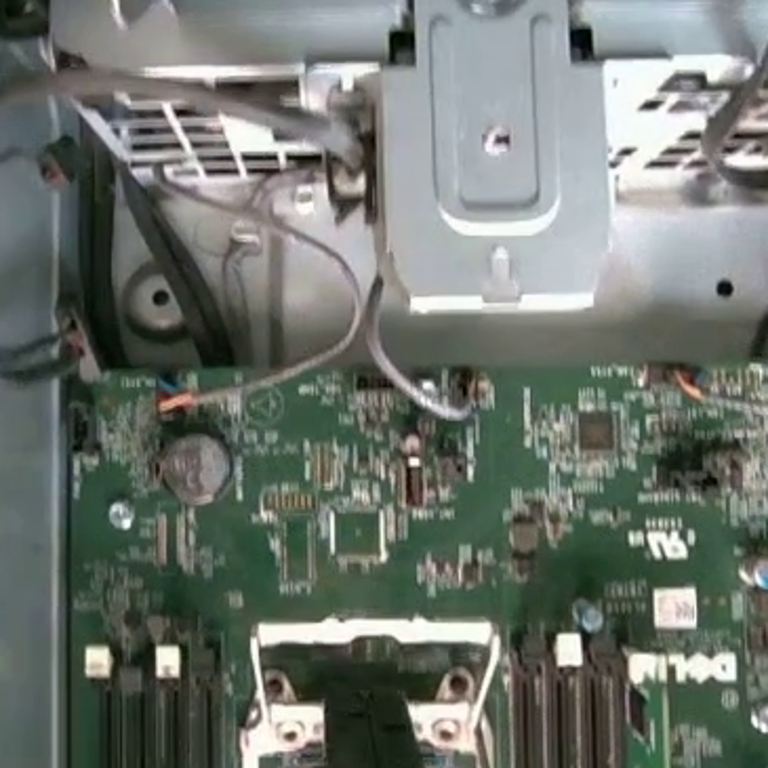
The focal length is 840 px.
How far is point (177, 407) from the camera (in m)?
0.26
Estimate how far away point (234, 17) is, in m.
0.18
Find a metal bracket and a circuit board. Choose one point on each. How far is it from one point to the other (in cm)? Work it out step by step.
Metal bracket: pixel (493, 163), depth ≈ 17.8 cm
Circuit board: pixel (647, 522), depth ≈ 25.3 cm
Offset in the image plane ≈ 11.1 cm
Depth offset = 25.3 − 17.8 = 7.5 cm
Distance = √(offset in the image plane² + depth offset²) = √(11.1² + 7.5²) = 13.4 cm
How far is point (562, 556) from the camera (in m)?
0.25
